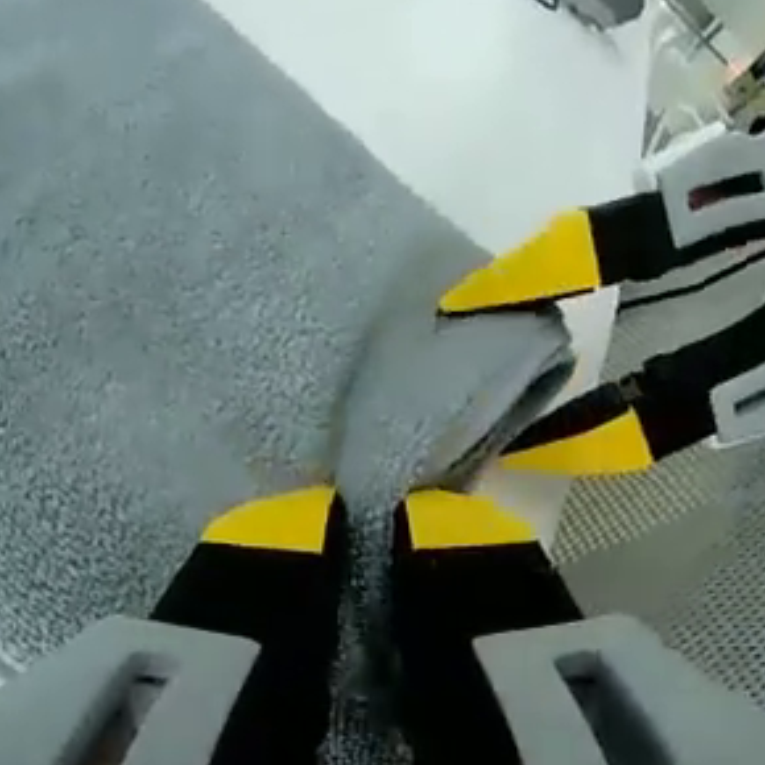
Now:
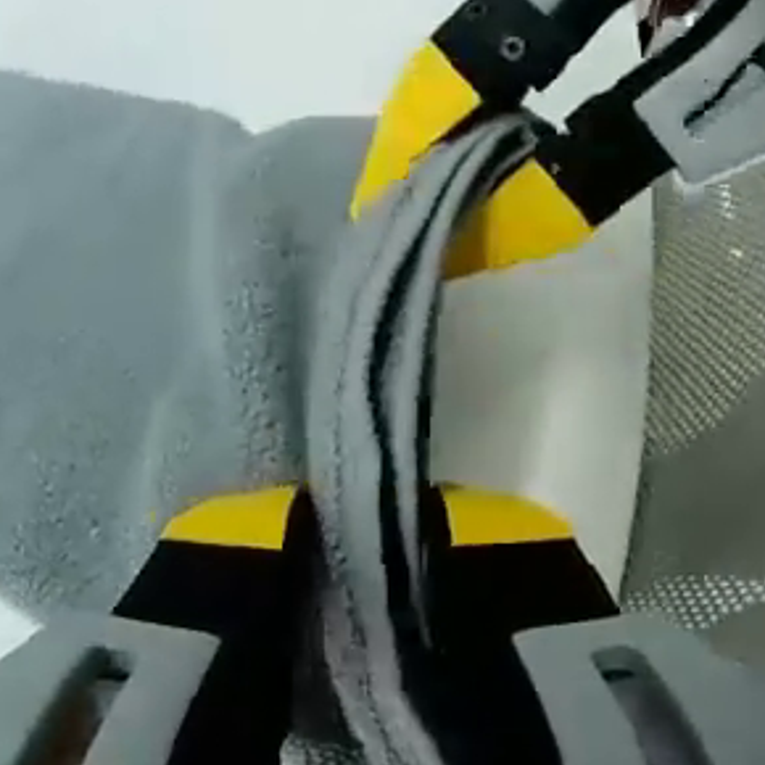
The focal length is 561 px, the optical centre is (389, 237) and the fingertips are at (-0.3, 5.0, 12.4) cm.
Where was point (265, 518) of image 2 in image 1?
[305, 521]
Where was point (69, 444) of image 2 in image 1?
[8, 328]
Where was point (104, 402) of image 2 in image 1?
[69, 303]
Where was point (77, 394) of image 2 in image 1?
[40, 280]
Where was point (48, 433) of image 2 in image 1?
out of view
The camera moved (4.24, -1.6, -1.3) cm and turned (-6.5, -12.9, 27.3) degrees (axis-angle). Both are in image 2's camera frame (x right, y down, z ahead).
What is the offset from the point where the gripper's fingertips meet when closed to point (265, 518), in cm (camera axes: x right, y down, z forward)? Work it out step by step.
Match in image 1: (305, 521)
Lens distortion: noticeable, but triangulation still works here
With the camera's turn undone = (305, 521) rotated by (6.5, 12.9, -27.3) degrees = (549, 428)
Disparity in x = 549 - 265 = 284 px
Pixels from centre = 549 - 389 = 160 px
Depth = (focal length × move right - pixels from centre × move ahead) / disparity = (561 × 4.24 - 160 × (-1.3)) / 284 = (2378.64 - (-208)) / 284 = 2586.64 / 284 = 9.1 cm
Right of the camera ≈ -2.3 cm
Down from the camera ≈ 5.1 cm
Offset = (right, down, depth) - fingertips = (-2.3, 5.1, 9.1) - (-0.3, 5.0, 12.4) = (-2.0, 0.1, -3.3) cm
Between the fingers? maybe
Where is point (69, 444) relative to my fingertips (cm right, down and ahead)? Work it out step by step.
Match in image 1: (8, 328)
Lens distortion: too large to triangulate
Estimated depth ≈ 12.9 cm
Right of the camera ≈ -8.8 cm
Down from the camera ≈ 5.7 cm
Offset = (right, down, depth) - fingertips = (-8.8, 5.7, 12.9) - (-0.3, 5.0, 12.4) = (-8.5, 0.7, 0.5) cm
Between the fingers? no
